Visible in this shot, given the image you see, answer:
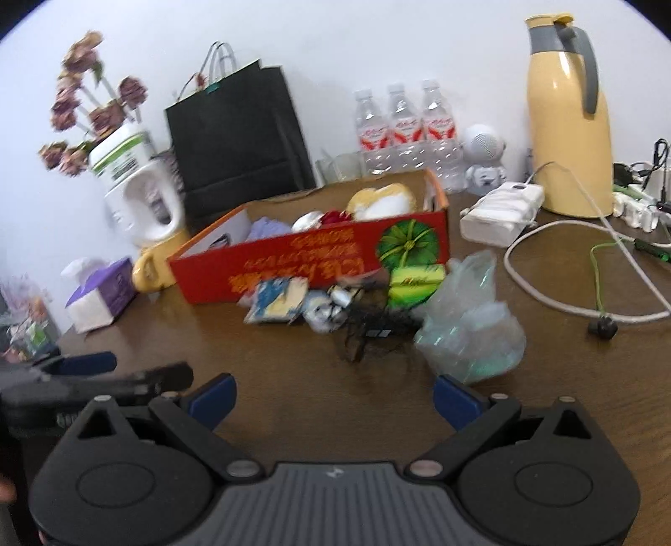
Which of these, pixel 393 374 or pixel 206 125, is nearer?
pixel 393 374

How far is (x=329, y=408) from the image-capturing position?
19.3cm

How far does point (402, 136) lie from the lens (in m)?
0.48

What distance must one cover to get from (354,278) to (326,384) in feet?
0.38

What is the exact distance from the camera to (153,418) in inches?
2.84

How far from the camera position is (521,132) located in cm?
46.2

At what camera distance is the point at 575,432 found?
2.45 inches

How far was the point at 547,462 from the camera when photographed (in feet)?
0.16

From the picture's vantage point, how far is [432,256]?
273 millimetres

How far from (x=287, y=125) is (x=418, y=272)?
399 millimetres

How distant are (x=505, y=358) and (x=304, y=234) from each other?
204mm

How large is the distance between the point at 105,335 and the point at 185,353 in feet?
0.73

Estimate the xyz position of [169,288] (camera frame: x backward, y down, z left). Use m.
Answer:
(-0.462, -0.023, 0.274)

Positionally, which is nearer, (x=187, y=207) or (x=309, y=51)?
(x=309, y=51)

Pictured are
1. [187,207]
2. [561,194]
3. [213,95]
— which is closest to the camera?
[561,194]

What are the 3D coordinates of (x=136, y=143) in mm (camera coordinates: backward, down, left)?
(-362, -245, 307)

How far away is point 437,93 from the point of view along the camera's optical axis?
0.44 meters

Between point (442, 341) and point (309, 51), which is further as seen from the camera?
point (309, 51)

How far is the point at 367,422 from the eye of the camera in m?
0.18

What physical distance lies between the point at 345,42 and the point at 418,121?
0.713ft

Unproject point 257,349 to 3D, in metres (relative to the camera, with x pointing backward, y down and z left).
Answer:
(-0.265, 0.041, 0.068)

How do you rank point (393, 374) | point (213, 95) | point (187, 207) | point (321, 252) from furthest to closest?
point (187, 207) > point (213, 95) > point (321, 252) > point (393, 374)

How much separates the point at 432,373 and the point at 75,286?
53.6 centimetres
